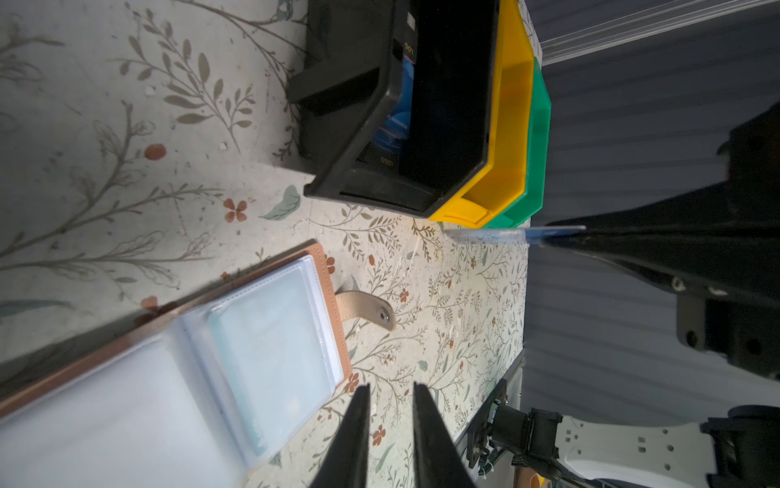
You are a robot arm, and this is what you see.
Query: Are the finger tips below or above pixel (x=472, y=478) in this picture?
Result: above
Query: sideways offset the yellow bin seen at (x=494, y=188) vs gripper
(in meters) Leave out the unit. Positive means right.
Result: 0.121
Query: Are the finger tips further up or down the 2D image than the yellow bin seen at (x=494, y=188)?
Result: down
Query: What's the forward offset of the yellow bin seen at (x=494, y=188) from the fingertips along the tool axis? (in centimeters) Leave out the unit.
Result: 24.6
